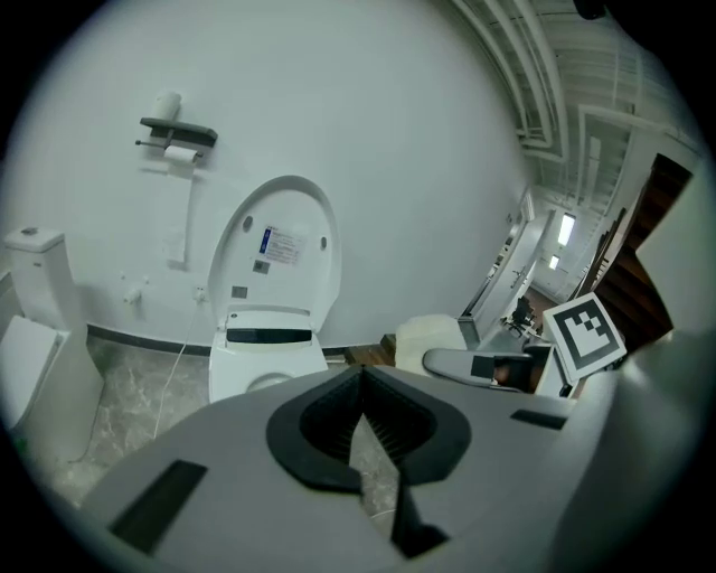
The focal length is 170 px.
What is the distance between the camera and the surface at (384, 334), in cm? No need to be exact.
140 cm

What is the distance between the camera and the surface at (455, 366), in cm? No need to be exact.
14 cm

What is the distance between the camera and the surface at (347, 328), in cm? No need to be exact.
115 cm

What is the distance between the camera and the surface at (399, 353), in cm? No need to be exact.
19 cm

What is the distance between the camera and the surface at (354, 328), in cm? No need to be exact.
118 cm

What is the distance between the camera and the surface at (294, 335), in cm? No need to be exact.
58 cm

